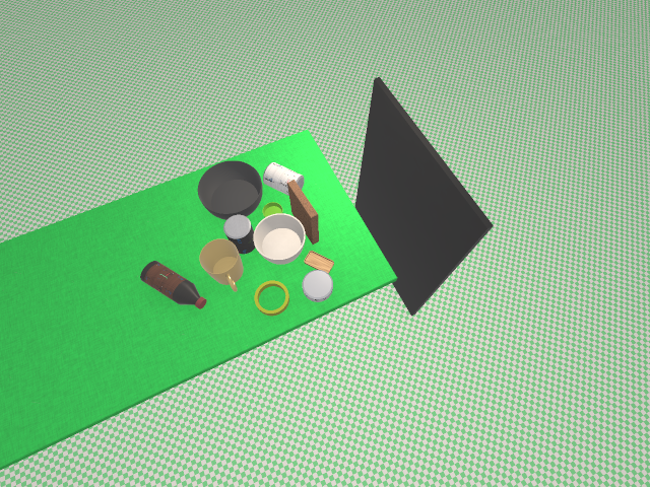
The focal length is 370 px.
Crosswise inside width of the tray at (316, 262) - 0.040 metres
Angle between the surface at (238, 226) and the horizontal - 0 degrees
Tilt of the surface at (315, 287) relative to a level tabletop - 0 degrees
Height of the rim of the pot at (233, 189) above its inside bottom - 0.070 metres
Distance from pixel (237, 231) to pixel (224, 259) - 0.124 metres
